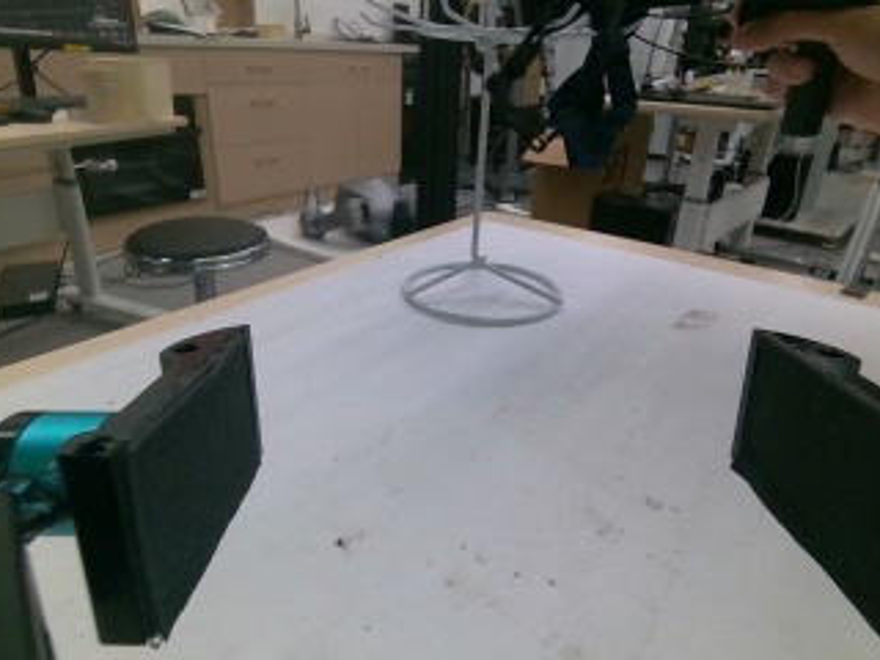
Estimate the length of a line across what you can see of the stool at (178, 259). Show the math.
Actual size ~ 26.9 cm
Edge pixels: (127, 259), (257, 259)
Size in pixels = 257 - 127 = 130 px
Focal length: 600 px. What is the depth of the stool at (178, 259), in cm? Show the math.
Depth = focal length * actual size / size in pixels = 600 * 26.9 / 130 = 124.2 cm
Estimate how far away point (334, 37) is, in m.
3.31
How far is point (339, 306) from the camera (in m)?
0.48
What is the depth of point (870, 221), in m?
1.98
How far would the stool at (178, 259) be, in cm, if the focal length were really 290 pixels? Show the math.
Depth = focal length * actual size / size in pixels = 290 * 26.9 / 130 = 60.0 cm
